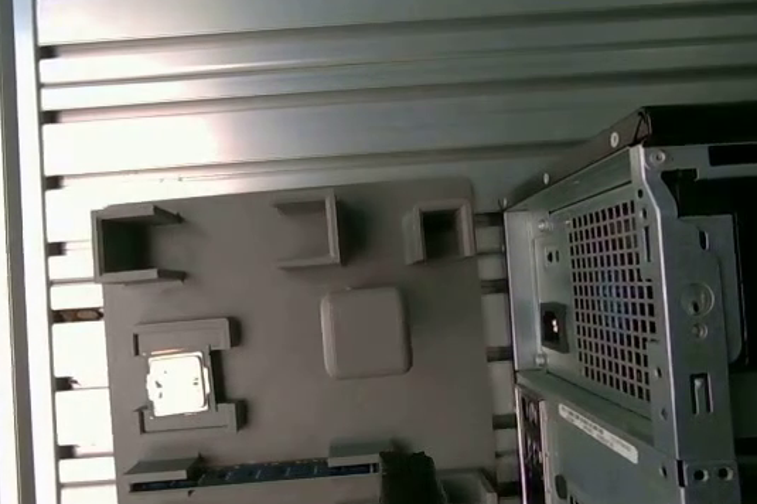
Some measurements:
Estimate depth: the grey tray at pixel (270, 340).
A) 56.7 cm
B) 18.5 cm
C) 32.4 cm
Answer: C) 32.4 cm
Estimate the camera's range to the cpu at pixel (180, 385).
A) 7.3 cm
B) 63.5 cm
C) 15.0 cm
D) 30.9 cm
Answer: D) 30.9 cm
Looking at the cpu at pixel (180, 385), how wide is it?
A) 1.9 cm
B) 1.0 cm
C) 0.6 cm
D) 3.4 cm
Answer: D) 3.4 cm
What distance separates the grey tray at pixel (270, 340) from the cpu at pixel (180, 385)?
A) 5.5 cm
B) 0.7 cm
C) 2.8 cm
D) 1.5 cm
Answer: A) 5.5 cm
